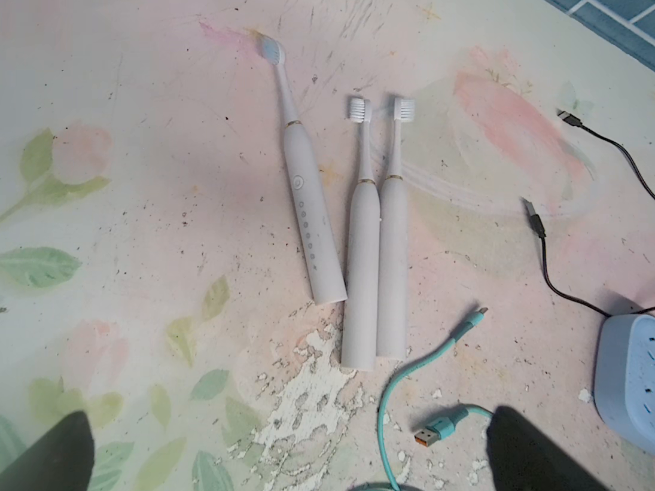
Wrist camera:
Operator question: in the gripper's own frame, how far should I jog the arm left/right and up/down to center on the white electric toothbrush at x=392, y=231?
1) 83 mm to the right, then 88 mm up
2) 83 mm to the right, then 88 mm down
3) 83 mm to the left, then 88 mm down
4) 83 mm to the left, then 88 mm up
2
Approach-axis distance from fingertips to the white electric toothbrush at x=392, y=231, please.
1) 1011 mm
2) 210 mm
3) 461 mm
2
